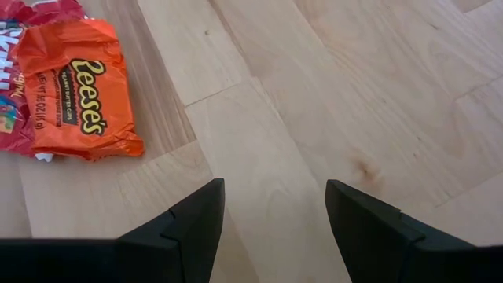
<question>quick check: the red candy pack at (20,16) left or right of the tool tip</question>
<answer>Left</answer>
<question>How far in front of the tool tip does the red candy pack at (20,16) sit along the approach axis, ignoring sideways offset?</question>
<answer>About 54 millimetres</answer>
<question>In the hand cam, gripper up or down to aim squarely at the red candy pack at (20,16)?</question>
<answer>Up</answer>
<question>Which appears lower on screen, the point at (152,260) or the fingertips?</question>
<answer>The point at (152,260)</answer>
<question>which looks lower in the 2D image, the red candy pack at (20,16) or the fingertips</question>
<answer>The fingertips</answer>
